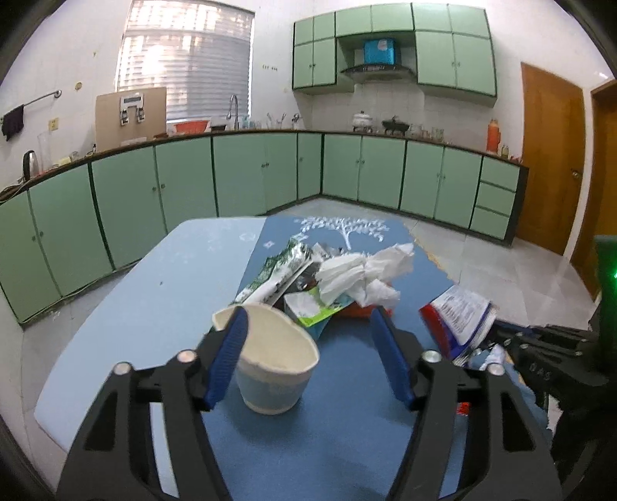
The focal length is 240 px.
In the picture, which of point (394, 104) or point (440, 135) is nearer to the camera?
point (440, 135)

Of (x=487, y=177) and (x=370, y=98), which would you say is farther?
(x=370, y=98)

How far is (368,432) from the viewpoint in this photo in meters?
0.143

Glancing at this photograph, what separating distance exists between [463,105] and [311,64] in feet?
5.954

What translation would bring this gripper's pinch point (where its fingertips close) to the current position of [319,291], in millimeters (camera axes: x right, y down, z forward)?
(9, 7, 120)

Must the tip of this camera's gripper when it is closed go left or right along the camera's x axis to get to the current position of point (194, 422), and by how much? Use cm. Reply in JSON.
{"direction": "left", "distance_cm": 3.1}

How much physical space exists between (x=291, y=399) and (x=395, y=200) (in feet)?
7.650

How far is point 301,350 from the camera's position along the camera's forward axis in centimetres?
14.2

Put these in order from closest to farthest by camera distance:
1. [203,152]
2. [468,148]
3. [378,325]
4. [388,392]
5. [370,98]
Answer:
[378,325]
[388,392]
[203,152]
[468,148]
[370,98]

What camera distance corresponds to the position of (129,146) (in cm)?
98.6

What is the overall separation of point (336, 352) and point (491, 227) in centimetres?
221.8

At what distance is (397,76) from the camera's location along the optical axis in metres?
1.904

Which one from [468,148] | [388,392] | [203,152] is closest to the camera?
[388,392]

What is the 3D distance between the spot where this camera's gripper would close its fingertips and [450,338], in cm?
9.8

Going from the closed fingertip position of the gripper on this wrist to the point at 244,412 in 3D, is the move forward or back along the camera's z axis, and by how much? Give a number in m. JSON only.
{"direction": "forward", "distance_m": 0.026}

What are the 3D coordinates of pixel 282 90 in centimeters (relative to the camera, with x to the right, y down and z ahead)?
(-34.0, -196.8, 238.3)

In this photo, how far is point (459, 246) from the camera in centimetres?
163.7

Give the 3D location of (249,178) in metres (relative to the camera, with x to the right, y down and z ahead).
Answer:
(-0.495, -0.608, 1.827)

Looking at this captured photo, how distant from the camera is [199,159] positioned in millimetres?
1419

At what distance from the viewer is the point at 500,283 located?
1.183 metres

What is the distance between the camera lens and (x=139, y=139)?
3.808 ft

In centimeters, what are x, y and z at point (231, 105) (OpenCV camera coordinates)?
(-75.1, -140.4, 185.4)

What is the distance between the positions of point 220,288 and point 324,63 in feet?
9.480

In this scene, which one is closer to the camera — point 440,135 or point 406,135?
point 440,135

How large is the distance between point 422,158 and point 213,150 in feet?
5.811

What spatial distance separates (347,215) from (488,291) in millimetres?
1416

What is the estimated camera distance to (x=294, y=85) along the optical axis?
245.1cm
